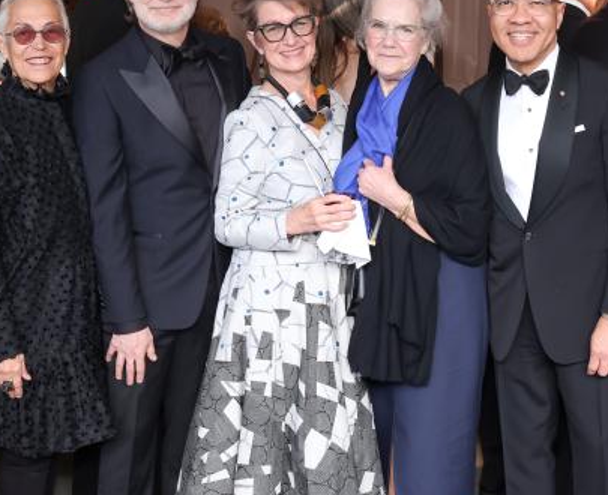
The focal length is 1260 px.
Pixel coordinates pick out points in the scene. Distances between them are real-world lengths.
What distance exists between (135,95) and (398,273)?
831mm

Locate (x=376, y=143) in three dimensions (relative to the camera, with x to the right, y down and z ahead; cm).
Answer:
(19, -27, 327)

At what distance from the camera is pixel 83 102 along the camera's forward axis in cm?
329

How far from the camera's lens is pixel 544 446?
345 centimetres

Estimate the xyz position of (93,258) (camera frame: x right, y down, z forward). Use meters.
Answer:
(-0.55, 0.03, 3.28)

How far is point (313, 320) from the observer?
3.34 m

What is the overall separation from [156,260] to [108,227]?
6.9 inches

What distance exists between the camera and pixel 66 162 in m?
3.22

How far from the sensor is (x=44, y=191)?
3153mm

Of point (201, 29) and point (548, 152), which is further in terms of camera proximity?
point (201, 29)

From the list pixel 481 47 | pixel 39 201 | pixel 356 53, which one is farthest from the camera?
pixel 481 47

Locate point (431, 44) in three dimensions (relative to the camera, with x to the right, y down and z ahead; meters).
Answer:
(0.35, -0.55, 3.40)

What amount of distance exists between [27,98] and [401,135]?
961 millimetres

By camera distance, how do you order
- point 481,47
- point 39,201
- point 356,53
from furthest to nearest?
1. point 481,47
2. point 356,53
3. point 39,201

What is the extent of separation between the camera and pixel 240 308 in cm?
335

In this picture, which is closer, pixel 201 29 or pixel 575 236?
pixel 575 236

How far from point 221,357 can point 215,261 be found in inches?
10.3

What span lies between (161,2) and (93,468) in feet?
5.53

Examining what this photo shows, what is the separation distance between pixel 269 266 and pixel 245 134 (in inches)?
14.0

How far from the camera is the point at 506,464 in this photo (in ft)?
11.5

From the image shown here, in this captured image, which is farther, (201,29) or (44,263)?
(201,29)

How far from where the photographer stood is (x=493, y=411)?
444 cm

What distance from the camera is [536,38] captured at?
320 centimetres
